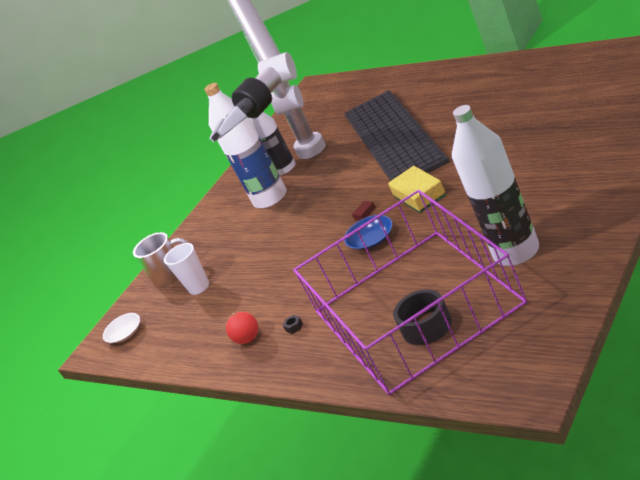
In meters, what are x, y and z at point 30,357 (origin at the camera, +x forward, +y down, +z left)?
(3.564, 0.416, 1.025)

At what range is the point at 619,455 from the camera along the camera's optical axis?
87.09 inches

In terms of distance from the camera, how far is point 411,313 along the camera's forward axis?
180.4 centimetres

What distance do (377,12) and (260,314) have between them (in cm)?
301.7

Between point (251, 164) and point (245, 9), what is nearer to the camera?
point (245, 9)

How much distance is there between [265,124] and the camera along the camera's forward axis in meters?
2.38

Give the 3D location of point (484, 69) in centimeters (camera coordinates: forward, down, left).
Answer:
(244.8, -41.5, -40.0)

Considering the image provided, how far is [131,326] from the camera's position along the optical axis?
2175mm

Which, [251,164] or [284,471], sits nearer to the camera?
[251,164]

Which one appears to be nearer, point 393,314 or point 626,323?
point 393,314

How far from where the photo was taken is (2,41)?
524.2 cm

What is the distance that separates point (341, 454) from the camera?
2562mm

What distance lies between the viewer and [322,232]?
2167 millimetres

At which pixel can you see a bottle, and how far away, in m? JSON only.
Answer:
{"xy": [274, 143], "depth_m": 2.402}

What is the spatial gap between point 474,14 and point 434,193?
6.321ft

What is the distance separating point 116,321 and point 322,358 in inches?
22.74

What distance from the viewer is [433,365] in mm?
1693

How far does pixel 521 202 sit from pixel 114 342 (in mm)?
911
